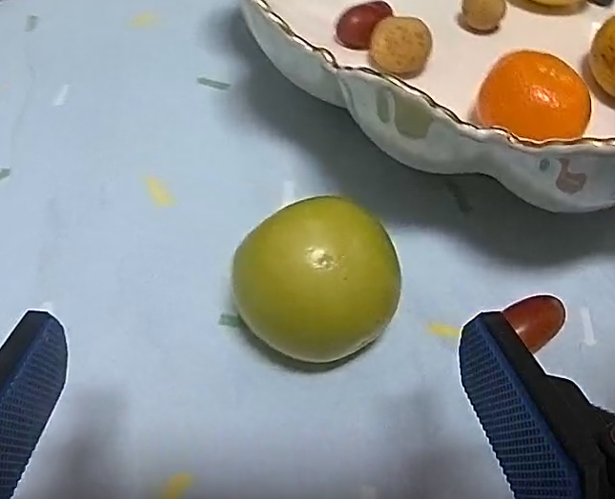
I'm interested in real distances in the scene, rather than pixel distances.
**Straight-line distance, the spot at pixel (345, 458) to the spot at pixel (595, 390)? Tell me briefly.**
My estimate is 8.5 cm.

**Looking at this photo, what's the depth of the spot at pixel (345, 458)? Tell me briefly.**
Depth: 16.3 cm.

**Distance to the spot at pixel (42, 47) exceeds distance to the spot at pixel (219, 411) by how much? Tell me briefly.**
9.4 cm, approximately.

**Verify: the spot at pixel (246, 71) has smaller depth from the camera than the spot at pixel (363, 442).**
no

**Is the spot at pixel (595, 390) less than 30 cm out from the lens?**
yes

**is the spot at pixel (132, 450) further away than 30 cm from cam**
no

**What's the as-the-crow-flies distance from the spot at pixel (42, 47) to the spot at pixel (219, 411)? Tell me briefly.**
They're about 20.8 cm apart.

